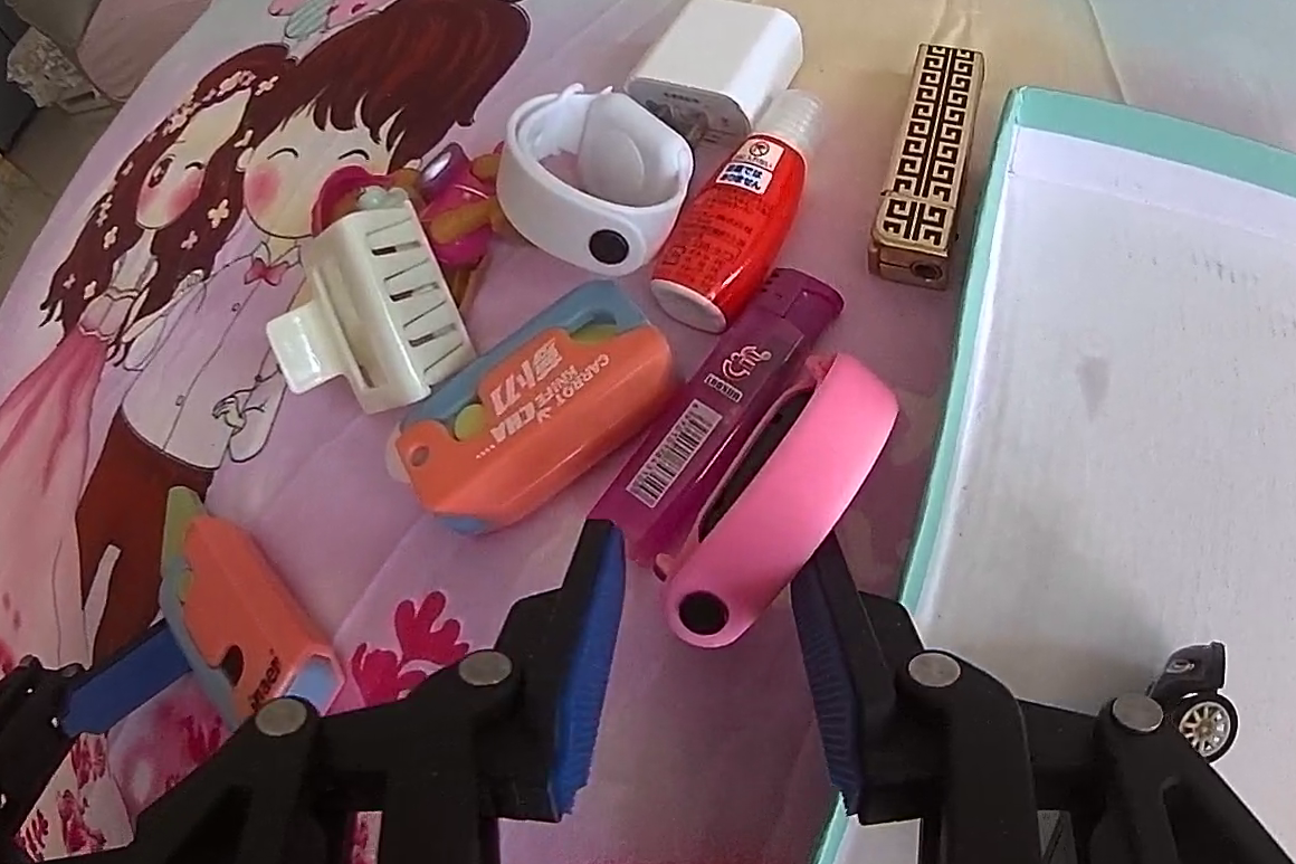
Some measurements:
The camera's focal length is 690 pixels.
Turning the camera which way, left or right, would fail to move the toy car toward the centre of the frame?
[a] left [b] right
a
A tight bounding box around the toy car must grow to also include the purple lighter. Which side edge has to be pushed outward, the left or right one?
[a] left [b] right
a
